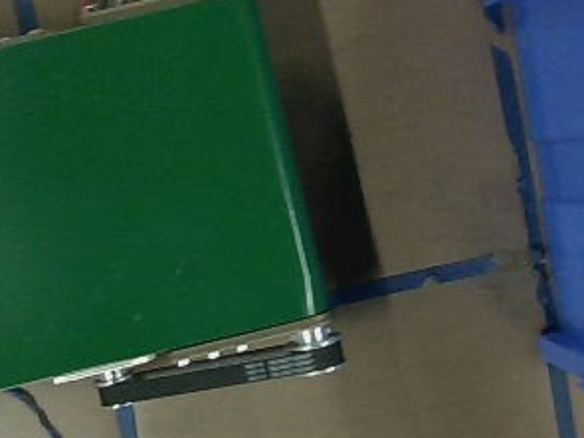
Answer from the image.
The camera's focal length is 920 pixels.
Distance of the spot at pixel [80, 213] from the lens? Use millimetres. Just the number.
417
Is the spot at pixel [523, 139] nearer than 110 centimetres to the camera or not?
yes
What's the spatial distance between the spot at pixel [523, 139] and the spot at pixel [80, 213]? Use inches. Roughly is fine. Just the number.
10
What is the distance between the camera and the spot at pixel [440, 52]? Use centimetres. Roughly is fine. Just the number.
50
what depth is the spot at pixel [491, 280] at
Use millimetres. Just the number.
510
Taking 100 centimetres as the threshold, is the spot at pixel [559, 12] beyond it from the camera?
no
